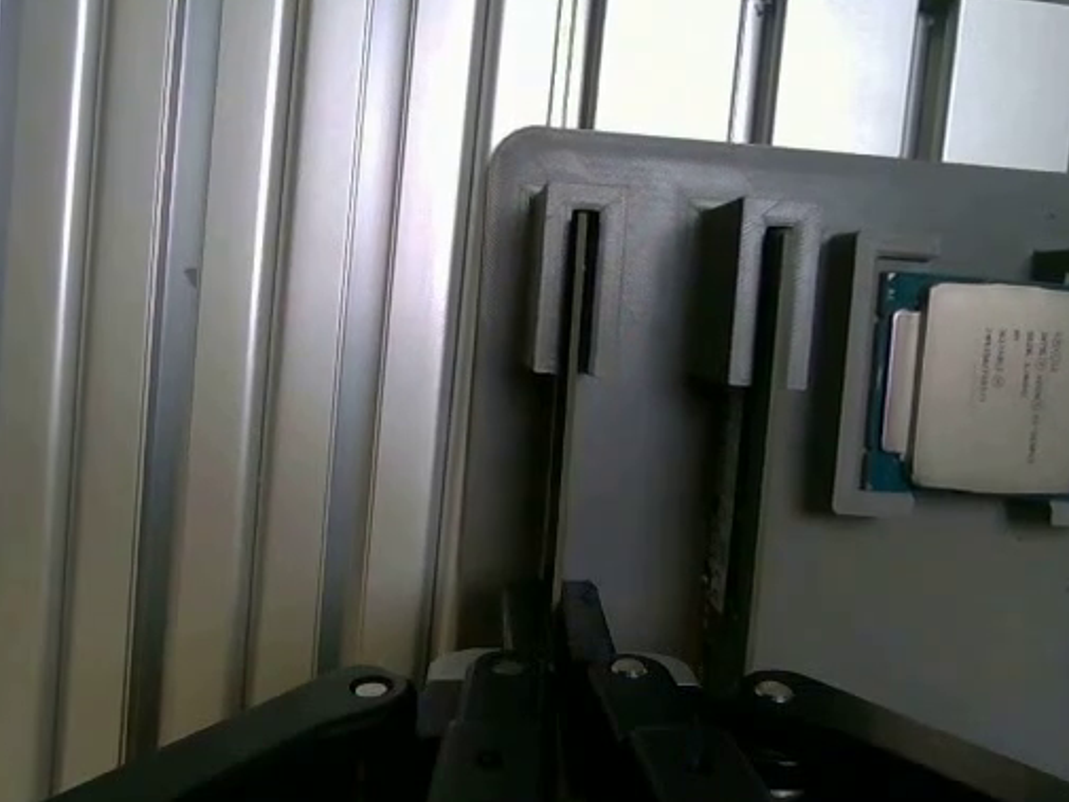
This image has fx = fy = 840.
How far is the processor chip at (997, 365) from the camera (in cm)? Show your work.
Physical size ≈ 4.1 cm
Opposite edges: (988, 491), (1004, 284)
Size in pixels = √((1004 − 988)² + (491 − 284)²) = 208 px
Distance = focal length × physical size ÷ size in pixels = 840 × 4.1 ÷ 208 = 16.6 cm
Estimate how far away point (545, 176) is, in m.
0.172
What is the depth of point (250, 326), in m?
0.177
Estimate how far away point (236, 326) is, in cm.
17.7
